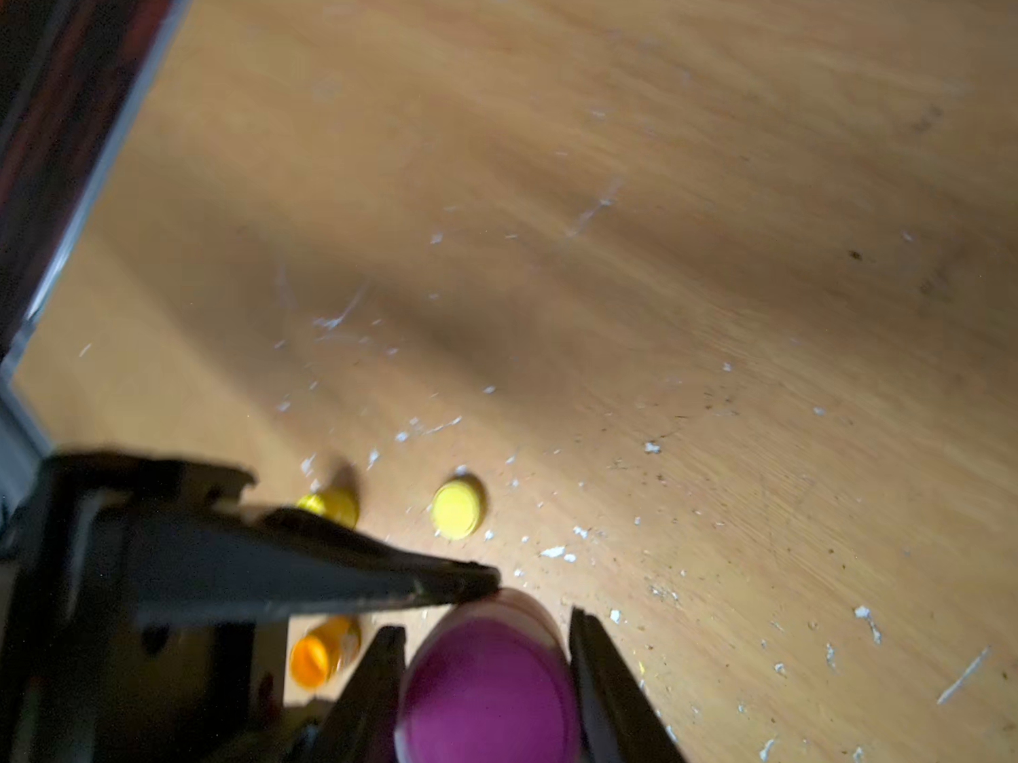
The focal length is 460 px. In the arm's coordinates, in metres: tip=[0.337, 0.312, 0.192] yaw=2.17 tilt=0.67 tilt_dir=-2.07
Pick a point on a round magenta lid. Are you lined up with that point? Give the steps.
Round magenta lid: pixel (489, 700)
Going straight down, the gripper lands at: (475, 645)
Error right in the picture ≈ 0.007 m
Error up in the picture ≈ -0.001 m
Picture right, in the arm's axes = (cos(yaw), sin(yaw)) = (cos(2.17), sin(2.17)) = (-0.564, 0.826)
Picture up, in the arm's axes = (-sin(yaw), cos(yaw)) = (-0.826, -0.564)
Move = error right · picture right + error up · picture up = 0.007 · (-0.564, 0.826) + (-0.001) · (-0.826, -0.564) = (-0.003, 0.006) m
Goal = tip + move = (0.337, 0.312) + (-0.003, 0.006) = (0.334, 0.318) m
Distance to move = √((-0.003)² + 0.006²) = 0.007 m
Lined up (within 0.02 m)? 0.007 < 0.02, so yes
